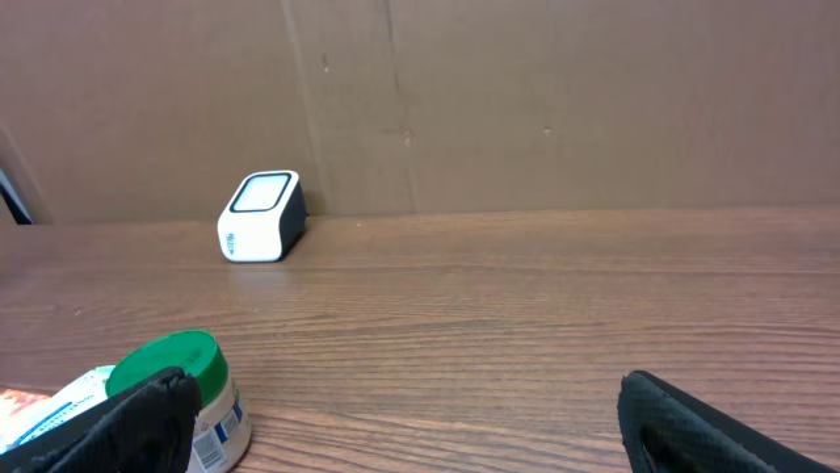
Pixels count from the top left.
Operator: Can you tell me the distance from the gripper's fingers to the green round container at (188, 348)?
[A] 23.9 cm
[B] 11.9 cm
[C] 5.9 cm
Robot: [A] 23.9 cm
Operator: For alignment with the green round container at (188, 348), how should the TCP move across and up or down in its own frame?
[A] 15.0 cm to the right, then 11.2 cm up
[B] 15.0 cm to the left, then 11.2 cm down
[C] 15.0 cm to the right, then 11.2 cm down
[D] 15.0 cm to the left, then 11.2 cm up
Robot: [B] 15.0 cm to the left, then 11.2 cm down
